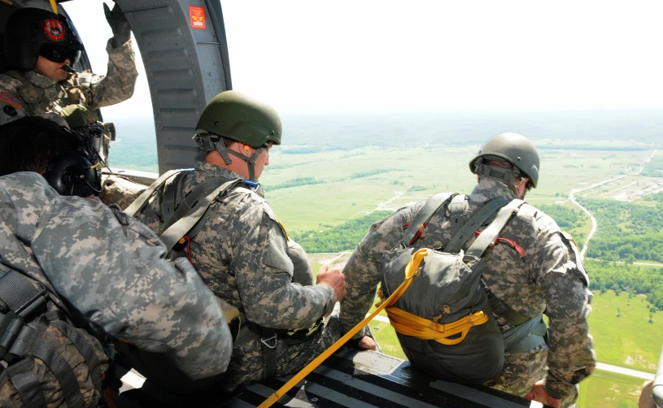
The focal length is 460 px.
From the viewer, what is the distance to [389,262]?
2334mm

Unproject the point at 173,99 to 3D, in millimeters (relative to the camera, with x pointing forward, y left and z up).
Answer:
(4602, 1576, 1044)

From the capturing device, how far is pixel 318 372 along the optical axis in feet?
8.55

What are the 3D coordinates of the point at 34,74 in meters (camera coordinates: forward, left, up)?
(3.73, 2.41, 1.05)

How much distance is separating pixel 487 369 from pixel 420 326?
43cm

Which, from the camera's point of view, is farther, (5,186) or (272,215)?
(272,215)

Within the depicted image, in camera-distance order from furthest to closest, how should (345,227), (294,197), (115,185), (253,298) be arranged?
(294,197) → (345,227) → (115,185) → (253,298)

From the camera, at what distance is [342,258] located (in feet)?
70.5

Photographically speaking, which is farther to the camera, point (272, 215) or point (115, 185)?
point (115, 185)

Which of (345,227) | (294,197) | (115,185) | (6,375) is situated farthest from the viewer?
(294,197)

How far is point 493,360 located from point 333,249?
2081 centimetres

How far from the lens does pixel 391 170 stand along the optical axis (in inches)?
1917

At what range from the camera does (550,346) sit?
2.34 metres

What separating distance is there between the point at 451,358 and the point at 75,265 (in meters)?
1.67

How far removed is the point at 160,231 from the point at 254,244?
24.3 inches

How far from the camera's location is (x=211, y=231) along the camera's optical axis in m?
2.13

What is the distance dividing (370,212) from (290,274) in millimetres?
32645

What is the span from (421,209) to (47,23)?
10.8ft

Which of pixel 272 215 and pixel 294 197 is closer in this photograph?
pixel 272 215

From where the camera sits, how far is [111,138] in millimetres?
4918

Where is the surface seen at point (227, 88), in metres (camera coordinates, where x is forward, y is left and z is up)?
(4.54, 1.02, 1.13)

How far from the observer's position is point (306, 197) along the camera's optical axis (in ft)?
130

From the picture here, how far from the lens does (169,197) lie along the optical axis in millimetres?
2352
